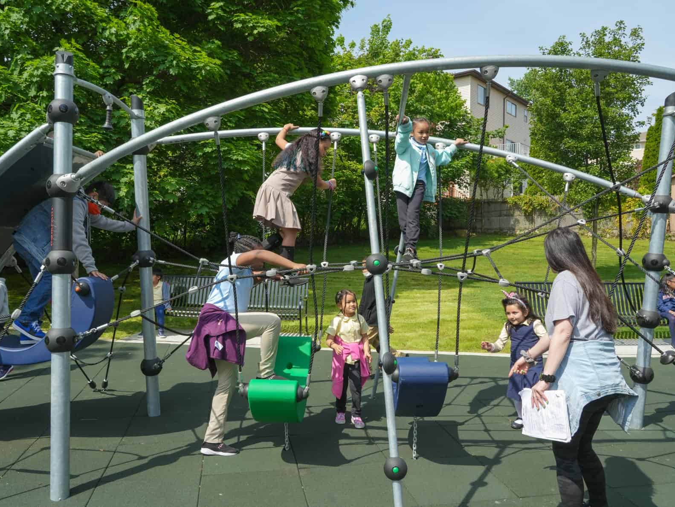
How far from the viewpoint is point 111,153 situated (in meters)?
3.93

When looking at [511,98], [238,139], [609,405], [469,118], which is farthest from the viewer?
[511,98]

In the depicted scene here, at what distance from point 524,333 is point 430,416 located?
4.45 ft

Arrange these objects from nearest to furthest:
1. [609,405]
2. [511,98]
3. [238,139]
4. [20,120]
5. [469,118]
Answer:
[609,405] → [20,120] → [238,139] → [469,118] → [511,98]

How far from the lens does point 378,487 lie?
391cm

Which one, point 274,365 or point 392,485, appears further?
point 274,365

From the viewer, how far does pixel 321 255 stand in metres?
17.7

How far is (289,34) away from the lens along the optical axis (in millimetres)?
13133

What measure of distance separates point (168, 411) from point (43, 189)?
94.7 inches

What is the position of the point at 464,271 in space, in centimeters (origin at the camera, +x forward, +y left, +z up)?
(419, -94, -13)

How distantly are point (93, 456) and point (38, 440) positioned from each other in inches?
27.1

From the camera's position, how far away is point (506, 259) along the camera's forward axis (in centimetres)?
2053

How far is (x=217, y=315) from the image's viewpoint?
172 inches

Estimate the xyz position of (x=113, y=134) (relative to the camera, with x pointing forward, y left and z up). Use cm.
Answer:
(1092, 434, 230)

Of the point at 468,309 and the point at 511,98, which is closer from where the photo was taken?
the point at 468,309

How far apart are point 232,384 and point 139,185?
2241 millimetres

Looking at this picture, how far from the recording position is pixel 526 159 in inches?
227

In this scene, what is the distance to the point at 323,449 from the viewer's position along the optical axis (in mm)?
4620

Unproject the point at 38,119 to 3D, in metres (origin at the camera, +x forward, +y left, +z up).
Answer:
(9.91, 5.27, 2.35)

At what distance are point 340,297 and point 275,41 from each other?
9444 mm

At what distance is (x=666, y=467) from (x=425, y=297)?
10158mm

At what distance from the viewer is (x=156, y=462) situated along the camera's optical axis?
4338 millimetres

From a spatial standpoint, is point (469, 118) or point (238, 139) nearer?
point (238, 139)
